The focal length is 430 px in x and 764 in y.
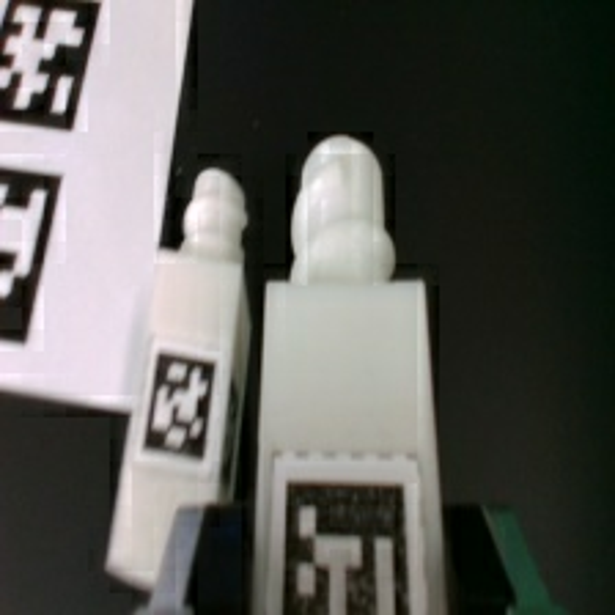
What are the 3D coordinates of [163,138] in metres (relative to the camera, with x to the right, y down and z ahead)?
(-0.069, -0.043, 0.203)

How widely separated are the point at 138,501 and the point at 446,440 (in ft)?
0.370

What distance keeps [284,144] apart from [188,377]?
0.287ft

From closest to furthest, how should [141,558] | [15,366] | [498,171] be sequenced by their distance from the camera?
[141,558]
[15,366]
[498,171]

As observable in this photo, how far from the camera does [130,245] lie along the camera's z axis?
0.616ft

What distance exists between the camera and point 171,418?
0.140 m

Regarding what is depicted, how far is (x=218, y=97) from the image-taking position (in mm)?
211

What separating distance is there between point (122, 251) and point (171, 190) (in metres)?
0.026

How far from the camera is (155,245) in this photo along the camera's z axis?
0.188 meters

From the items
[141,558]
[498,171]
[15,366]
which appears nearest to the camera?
[141,558]

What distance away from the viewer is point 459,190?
0.200 metres

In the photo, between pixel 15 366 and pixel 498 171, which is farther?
pixel 498 171

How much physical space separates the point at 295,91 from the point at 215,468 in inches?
4.66

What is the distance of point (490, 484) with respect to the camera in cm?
16.8

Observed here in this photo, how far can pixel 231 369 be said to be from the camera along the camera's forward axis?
0.482 ft

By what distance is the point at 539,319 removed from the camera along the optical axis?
0.609ft

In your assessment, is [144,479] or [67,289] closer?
[144,479]

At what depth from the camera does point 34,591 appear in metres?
0.154

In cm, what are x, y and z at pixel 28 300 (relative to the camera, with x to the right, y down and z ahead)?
(-11.7, -0.1, 18.0)

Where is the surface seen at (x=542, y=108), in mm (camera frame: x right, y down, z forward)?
(113, -54, 215)

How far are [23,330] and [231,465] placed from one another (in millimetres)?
95

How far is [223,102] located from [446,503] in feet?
0.467

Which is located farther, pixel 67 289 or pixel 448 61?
pixel 448 61
